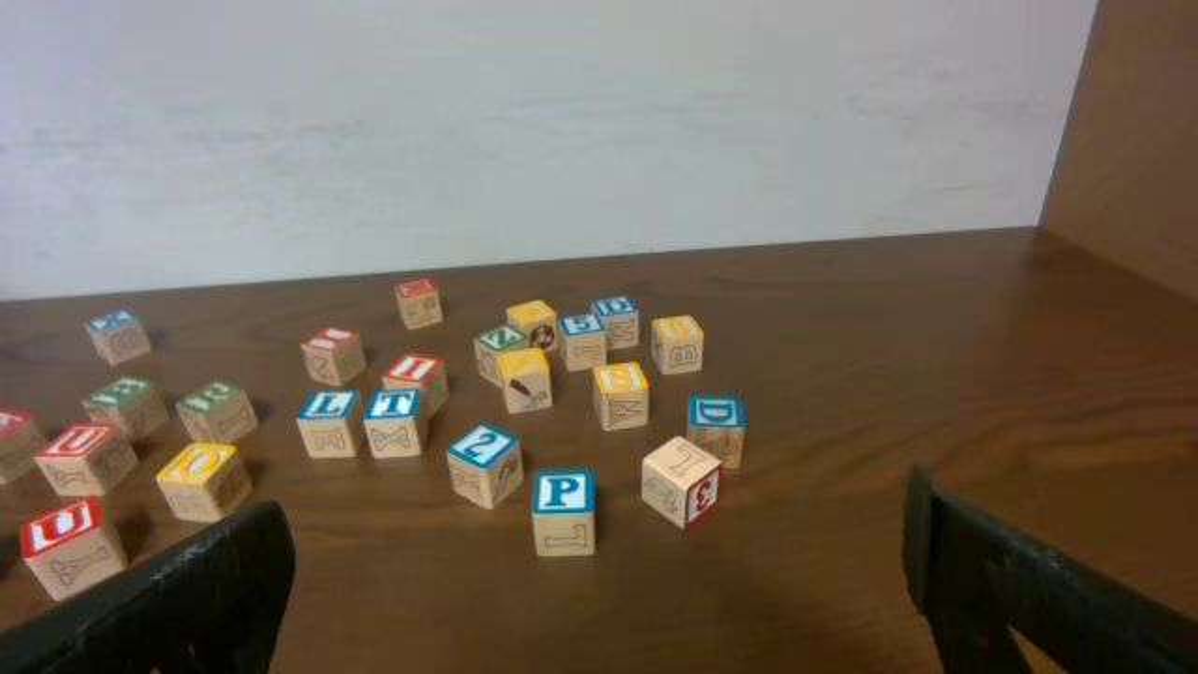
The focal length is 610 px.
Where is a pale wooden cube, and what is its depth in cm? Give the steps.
Pixel: (483, 457)
Opposite edges: (456, 489), (517, 440)
Size in the image = sqrt((517 - 456)**2 + (489 - 440)**2) = 78 px
Real size ~ 4.4 cm
Depth = focal length * real size / size in the image = 610 * 4.4 / 78 = 34.4 cm
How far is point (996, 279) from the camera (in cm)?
54.8
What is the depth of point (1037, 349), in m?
0.448
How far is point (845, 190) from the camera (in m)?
0.625
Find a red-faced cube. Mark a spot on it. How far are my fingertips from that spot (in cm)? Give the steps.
Where the fingertips would meet: at (592, 558), depth ~ 9.5 cm
Red-faced cube: at (418, 371), depth ~ 39.8 cm
Forward = object depth - fingertip depth = 39.8 - 9.5 = 30.3 cm
Right of the fingertips ~ -11.5 cm
Down from the fingertips ~ -1.1 cm
Straight-line distance = sqrt(forward**2 + right**2 + down**2) = sqrt(30.3**2 + (-11.5)**2 + (-1.1)**2) = 32.4 cm
